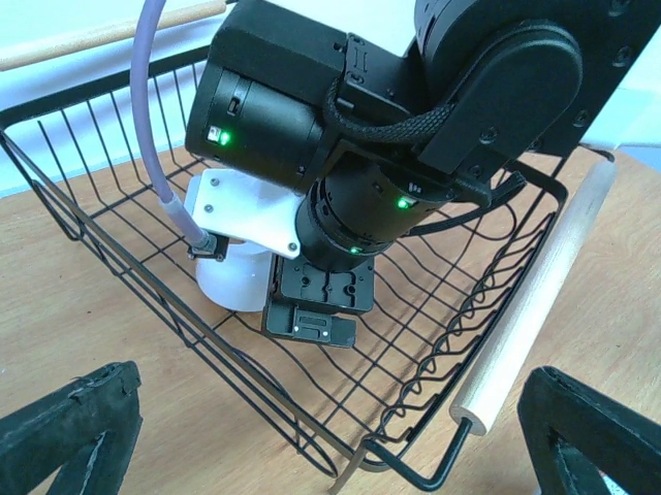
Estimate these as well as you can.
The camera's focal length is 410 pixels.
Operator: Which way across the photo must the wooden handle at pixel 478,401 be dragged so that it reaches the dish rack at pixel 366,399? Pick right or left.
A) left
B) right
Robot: A)
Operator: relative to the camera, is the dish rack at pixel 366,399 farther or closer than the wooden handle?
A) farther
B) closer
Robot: A)
